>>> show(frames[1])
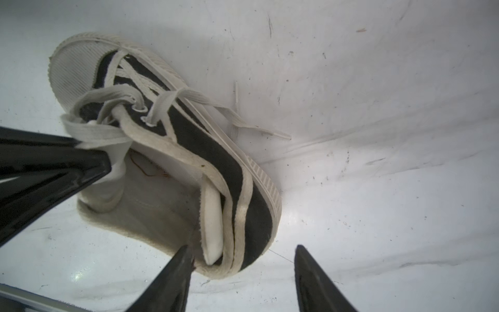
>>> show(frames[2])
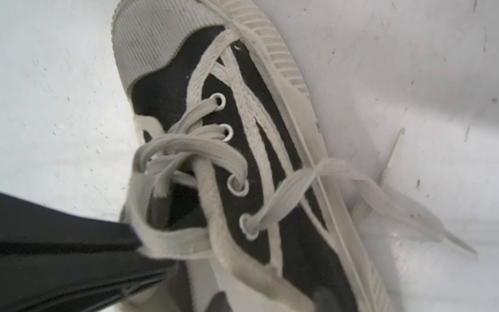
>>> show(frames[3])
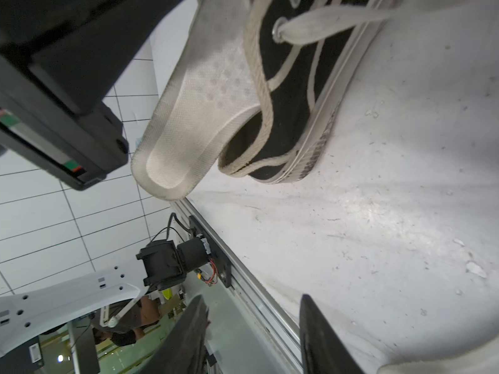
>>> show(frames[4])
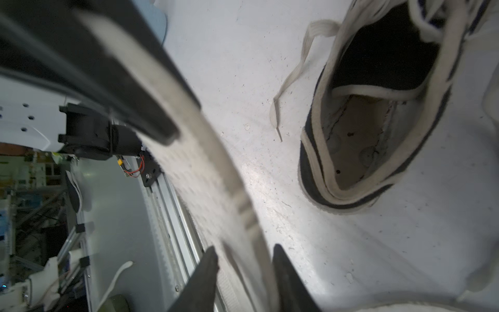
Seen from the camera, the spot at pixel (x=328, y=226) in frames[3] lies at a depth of twenty centimetres.
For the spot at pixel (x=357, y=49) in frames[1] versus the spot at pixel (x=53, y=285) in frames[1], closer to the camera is the spot at pixel (x=357, y=49) in frames[1].
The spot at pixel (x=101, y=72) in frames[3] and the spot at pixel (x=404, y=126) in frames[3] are sixteen centimetres apart.
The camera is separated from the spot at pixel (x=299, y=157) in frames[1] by seventeen centimetres.
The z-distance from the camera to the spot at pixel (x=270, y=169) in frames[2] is thirteen centimetres.
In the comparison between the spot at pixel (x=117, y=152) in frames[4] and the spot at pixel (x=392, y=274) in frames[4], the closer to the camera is the spot at pixel (x=392, y=274) in frames[4].
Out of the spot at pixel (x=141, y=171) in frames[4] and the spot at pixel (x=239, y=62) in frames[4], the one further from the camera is the spot at pixel (x=141, y=171) in frames[4].
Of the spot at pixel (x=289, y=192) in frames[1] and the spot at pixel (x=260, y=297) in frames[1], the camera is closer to the spot at pixel (x=289, y=192) in frames[1].
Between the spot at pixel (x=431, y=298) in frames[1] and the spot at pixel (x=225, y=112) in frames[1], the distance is twenty-seven centimetres.
